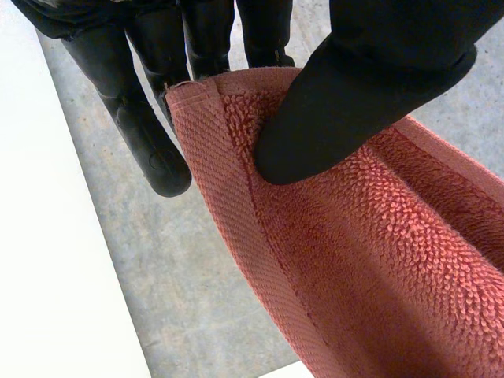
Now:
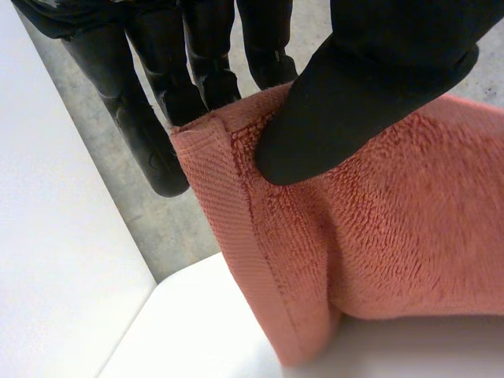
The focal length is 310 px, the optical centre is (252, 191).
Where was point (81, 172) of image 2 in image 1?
[108, 302]
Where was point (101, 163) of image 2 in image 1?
[127, 286]
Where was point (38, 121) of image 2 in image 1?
[78, 257]
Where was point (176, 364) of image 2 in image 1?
out of view
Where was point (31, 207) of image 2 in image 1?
[57, 357]
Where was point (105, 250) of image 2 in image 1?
out of view
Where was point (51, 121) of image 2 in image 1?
[88, 253]
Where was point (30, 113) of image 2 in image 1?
[71, 251]
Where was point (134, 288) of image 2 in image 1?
out of view
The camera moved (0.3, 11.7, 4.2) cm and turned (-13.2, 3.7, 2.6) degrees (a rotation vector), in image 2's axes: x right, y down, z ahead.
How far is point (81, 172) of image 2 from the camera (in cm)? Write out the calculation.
Same point in image 1: (108, 302)
Lens distortion: small
Corrected for the turn = (108, 302) rotated by (13.2, -3.7, -2.6) degrees = (95, 235)
Shift in y = 235 - 172 = 63 px
Pixels from centre = 235 - 191 = 44 px
Depth = (focal length × move down - pixels from centre × move ahead) / shift = (310 × 11.7 - 44 × 4.2) / 63 = (3627 - 184.8) / 63 = 3442.2 / 63 = 54.6 cm
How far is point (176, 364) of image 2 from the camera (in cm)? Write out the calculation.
Same point in image 1: out of view, so can't triangulate
Estimated depth ≈ 31.7 cm
